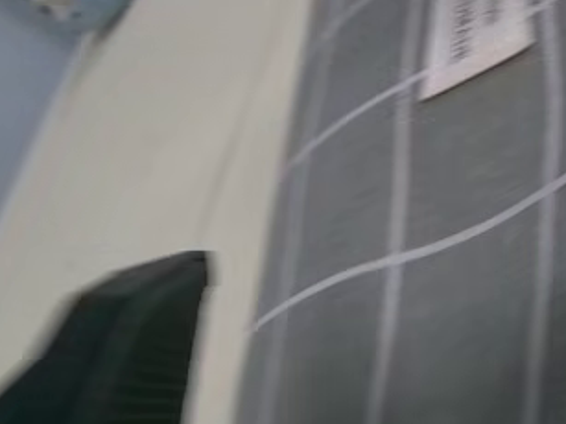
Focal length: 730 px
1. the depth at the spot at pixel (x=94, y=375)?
Approx. 7.0 cm.
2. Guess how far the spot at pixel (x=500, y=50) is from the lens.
Approx. 12.8 cm.
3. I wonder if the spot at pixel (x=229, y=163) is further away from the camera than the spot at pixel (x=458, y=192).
Yes.
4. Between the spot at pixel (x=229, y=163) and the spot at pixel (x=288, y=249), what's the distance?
Approx. 9.2 cm.
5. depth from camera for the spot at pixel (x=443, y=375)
Approx. 10.1 cm.
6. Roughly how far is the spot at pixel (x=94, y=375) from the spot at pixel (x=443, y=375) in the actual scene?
Approx. 5.1 cm.
